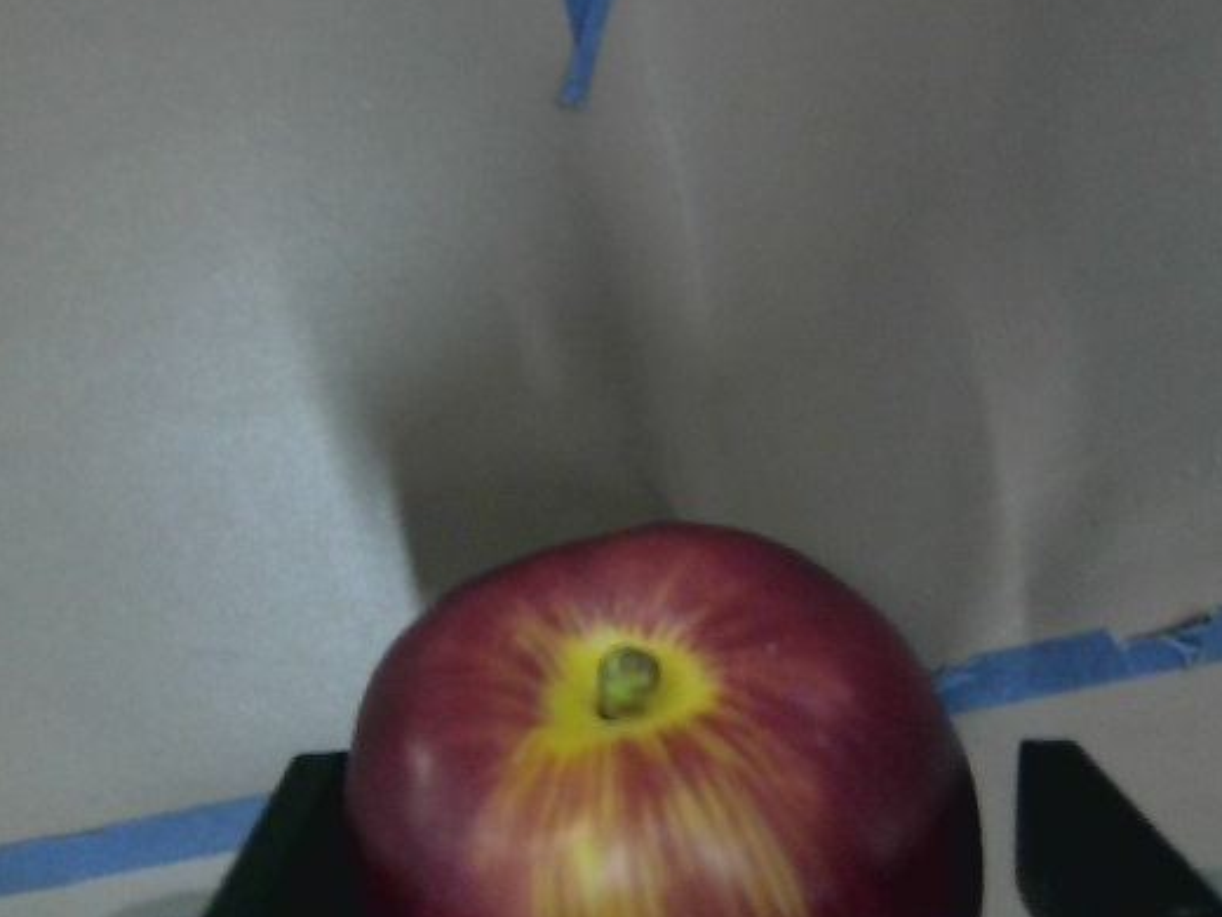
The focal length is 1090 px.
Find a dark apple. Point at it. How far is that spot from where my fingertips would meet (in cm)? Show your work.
Where the fingertips would meet: at (677, 770), depth ~ 16.0 cm
Dark apple: at (647, 734), depth ~ 12.2 cm
Ahead = object depth - fingertip depth = 12.2 - 16.0 = -3.8 cm
Right of the fingertips ~ -0.6 cm
Down from the fingertips ~ -1.8 cm
Total distance = sqrt(ahead**2 + right**2 + down**2) = sqrt((-3.8)**2 + (-0.6)**2 + (-1.8)**2) = 4.2 cm
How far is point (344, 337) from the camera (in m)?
0.155
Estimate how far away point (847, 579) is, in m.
0.164
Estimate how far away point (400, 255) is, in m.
0.151
